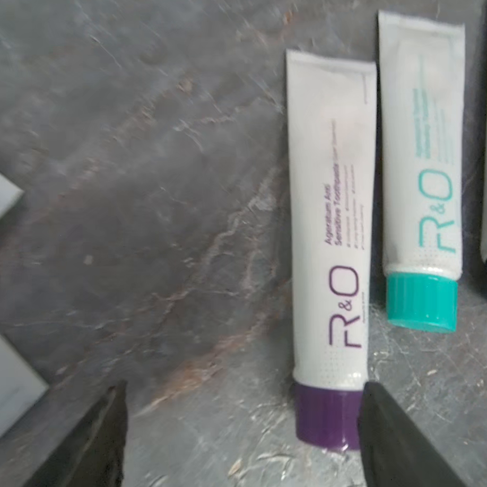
Measure longest side of the white toothpaste tube located at 332,86.
a: 273 millimetres
b: 165 millimetres
b
From this photo, how wide is the white toothpaste tube located at 332,86?
a: 31 millimetres
b: 8 millimetres
c: 4 millimetres
d: 16 millimetres
a
I want to know how far the white toothpaste tube located at 332,86 is from the camera.
a: 81 millimetres
b: 37 millimetres
c: 388 millimetres
d: 177 millimetres
d
